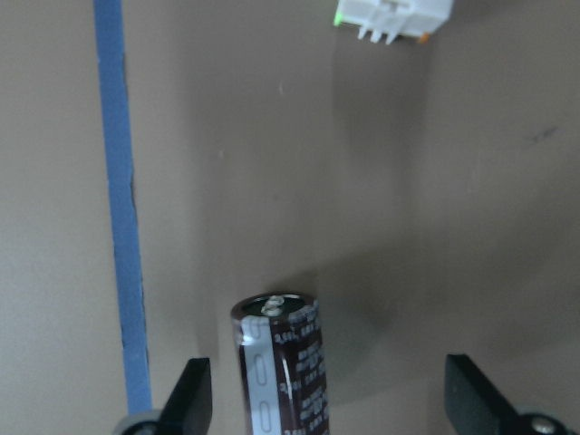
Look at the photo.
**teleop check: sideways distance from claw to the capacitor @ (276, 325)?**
1.7 cm to the left

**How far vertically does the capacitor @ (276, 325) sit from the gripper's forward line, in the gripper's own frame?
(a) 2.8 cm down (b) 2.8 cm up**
b

